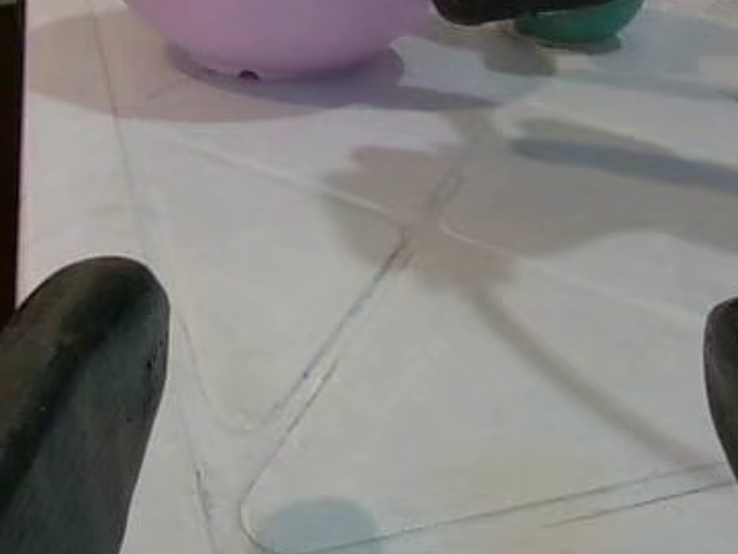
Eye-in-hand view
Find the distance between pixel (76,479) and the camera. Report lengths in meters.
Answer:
roughly 0.073 m
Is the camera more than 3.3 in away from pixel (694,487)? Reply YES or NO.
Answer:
YES
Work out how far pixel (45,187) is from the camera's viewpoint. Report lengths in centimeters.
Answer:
roughly 22.3 cm
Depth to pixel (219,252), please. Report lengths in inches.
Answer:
roughly 7.9 in
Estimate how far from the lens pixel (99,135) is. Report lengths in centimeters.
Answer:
roughly 25.4 cm
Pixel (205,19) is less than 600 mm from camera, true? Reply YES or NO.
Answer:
YES
